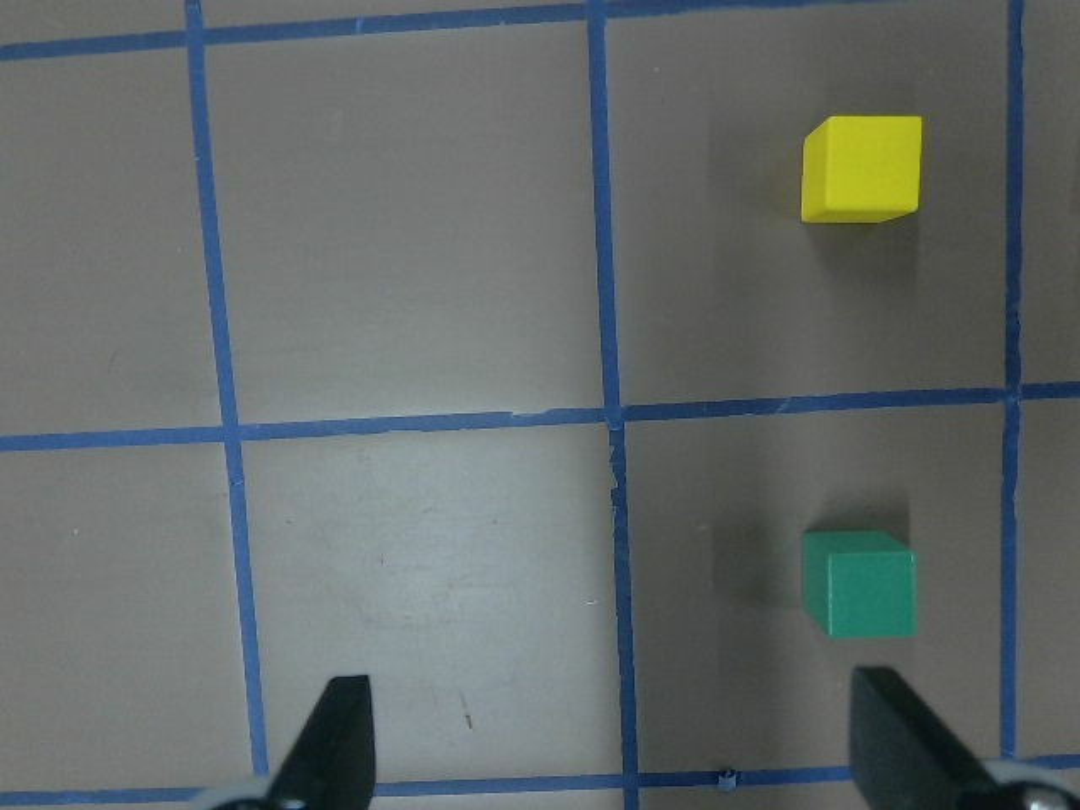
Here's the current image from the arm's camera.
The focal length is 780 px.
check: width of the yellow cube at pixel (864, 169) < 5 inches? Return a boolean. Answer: true
